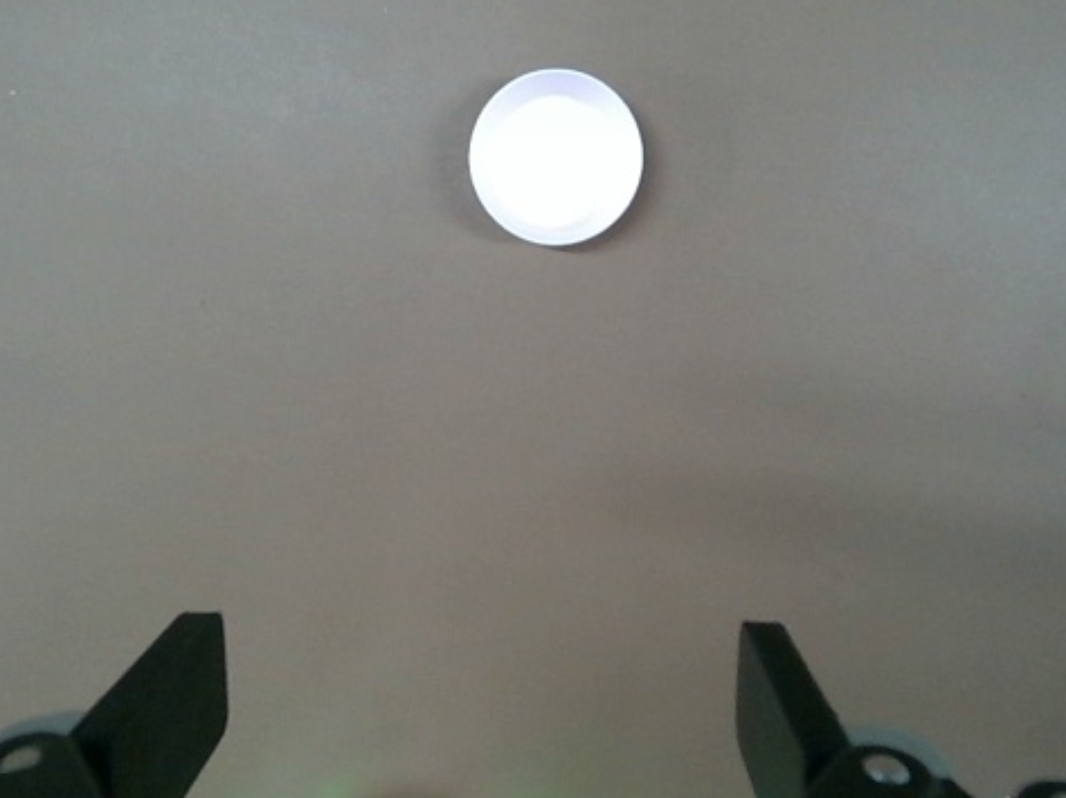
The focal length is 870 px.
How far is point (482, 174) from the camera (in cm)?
62.5
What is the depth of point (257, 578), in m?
0.70
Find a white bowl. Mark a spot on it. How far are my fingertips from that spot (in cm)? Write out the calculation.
Where the fingertips would meet: pixel (483, 671), depth ≈ 16.4 cm
White bowl: pixel (558, 158), depth ≈ 64.2 cm
Ahead = object depth - fingertip depth = 64.2 - 16.4 = 47.8 cm
Right of the fingertips ≈ 2.6 cm
Down from the fingertips ≈ -19.8 cm
Straight-line distance = √(ahead² + right² + down²) = √(47.8² + 2.6² + (-19.8)²) = 51.8 cm
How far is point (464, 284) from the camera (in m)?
0.66
